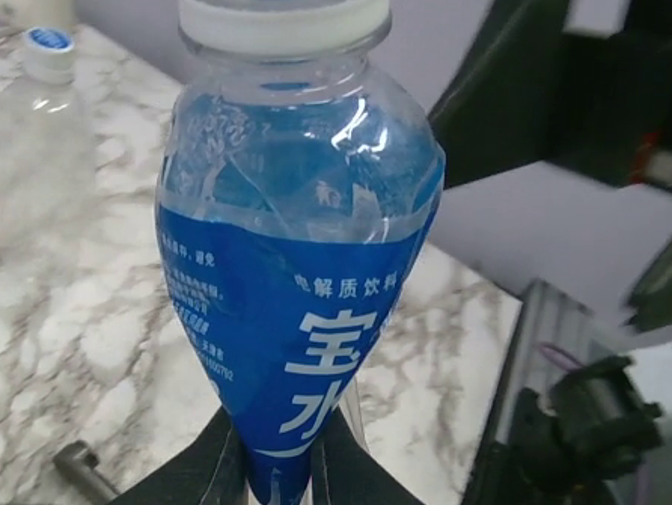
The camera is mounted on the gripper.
Is the x-value of the white cap at 48,47 larger than that of the blue-labelled bottle at 302,175 in the image?
A. no
B. yes
A
For which would a laser rangefinder at the camera measure a shorter light flight time: the blue-labelled bottle at 302,175 or the white cap at 48,47?
A. the blue-labelled bottle
B. the white cap
A
If the white cap at 48,47 were moved to exactly where the blue-labelled bottle at 302,175 is, would it look smaller in the photo?
A. no
B. yes
A
With only leftward moves allowed in the camera's view, which of the blue-labelled bottle at 302,175 or the white cap at 48,47 should be moved to close the gap between them?
A. the white cap
B. the blue-labelled bottle
B
